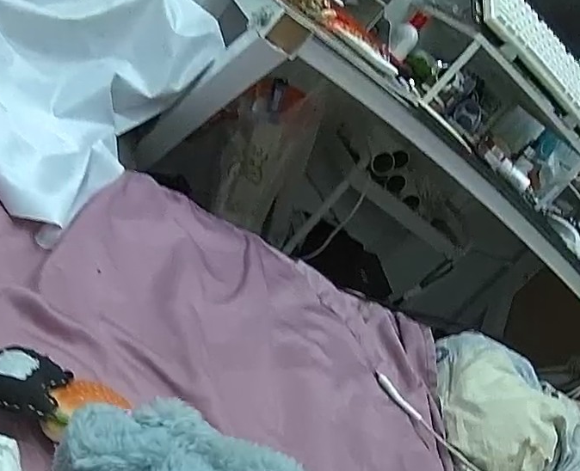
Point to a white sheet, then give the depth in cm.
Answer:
[5,20], 63.4 cm

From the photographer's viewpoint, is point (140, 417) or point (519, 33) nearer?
point (140, 417)

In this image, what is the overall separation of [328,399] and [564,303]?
95.3 centimetres

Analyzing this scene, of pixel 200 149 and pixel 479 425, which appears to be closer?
pixel 479 425

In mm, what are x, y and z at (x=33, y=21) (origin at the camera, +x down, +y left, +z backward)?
(-251, 269, -651)

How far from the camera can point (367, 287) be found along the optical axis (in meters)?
1.241

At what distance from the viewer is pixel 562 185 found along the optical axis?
110.5cm

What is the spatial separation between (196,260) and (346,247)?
71.4 cm

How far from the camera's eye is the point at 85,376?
0.384m

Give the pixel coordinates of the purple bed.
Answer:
(212, 286)

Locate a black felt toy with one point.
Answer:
(9, 381)

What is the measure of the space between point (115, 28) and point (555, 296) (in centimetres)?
108.6

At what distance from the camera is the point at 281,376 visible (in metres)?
0.527

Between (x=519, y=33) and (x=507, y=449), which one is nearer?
(x=507, y=449)

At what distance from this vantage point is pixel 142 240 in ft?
1.800

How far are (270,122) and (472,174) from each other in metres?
0.353

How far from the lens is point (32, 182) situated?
48.0 cm

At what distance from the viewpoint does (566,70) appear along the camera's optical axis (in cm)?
98.4

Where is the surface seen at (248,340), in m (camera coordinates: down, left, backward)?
(0.088, 0.035, -0.531)

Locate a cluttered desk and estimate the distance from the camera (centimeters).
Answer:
[453, 97], 99.9 centimeters

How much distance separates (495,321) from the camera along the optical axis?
57.12 inches
